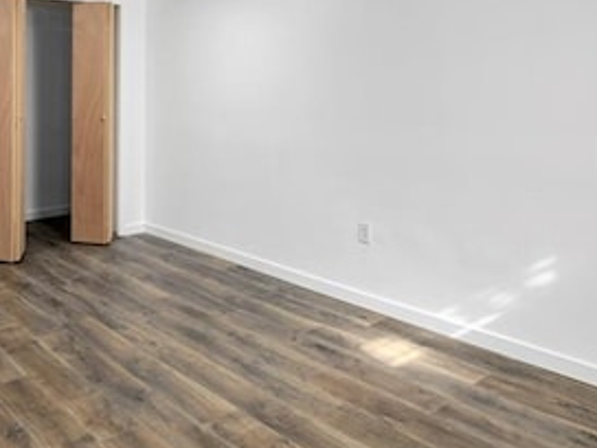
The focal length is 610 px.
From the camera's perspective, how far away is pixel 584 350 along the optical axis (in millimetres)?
3394

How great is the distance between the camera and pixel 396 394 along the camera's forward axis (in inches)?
121

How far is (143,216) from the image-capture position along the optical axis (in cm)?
554

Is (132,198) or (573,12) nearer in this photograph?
(573,12)

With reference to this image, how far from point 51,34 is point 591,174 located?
494 cm

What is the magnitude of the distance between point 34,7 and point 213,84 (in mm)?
2348

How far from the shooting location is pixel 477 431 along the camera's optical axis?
9.37 ft

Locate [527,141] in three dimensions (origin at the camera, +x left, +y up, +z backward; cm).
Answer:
(-109, 44, -340)

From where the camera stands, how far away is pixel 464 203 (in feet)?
12.0

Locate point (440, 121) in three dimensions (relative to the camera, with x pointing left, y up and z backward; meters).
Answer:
(-0.75, 0.59, -3.66)

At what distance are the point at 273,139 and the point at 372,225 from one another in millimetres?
945

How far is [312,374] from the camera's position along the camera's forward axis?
125 inches

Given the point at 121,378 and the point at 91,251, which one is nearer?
the point at 121,378

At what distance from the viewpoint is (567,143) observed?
3.29 metres

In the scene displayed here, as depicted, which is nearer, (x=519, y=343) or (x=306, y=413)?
(x=306, y=413)

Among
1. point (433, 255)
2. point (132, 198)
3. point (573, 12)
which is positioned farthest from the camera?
point (132, 198)

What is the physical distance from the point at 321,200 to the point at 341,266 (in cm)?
44

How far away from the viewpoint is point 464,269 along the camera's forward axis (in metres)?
3.71

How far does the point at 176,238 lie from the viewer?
208 inches

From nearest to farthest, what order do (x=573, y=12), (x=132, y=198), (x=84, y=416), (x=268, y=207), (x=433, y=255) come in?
(x=84, y=416) → (x=573, y=12) → (x=433, y=255) → (x=268, y=207) → (x=132, y=198)

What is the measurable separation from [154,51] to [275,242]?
206 centimetres

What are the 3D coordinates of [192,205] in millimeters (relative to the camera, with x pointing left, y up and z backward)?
(914, 157, -5129)

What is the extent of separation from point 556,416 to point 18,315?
2710 millimetres
